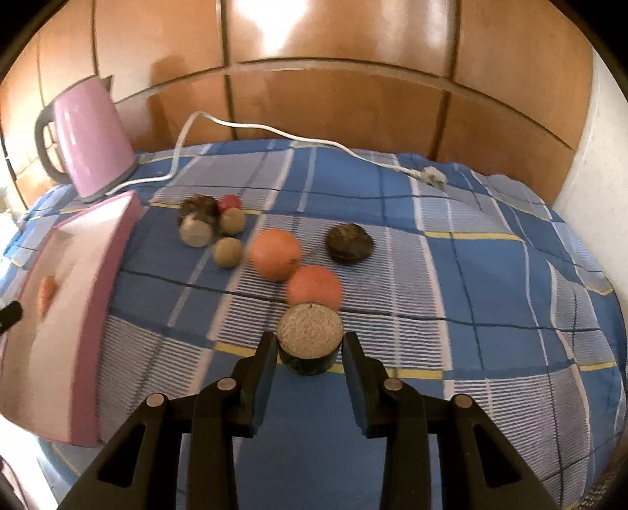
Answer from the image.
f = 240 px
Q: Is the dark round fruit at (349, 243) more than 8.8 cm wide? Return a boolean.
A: False
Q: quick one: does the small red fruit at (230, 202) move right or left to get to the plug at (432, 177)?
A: Right.
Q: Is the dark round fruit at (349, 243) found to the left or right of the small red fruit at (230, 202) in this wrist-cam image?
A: Right.
